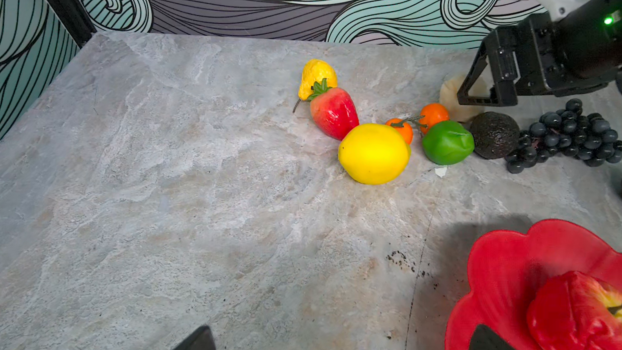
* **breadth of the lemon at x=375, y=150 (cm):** 7.4
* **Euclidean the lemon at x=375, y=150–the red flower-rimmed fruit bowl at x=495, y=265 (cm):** 15.9
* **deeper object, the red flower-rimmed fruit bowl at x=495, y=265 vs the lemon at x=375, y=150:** lemon
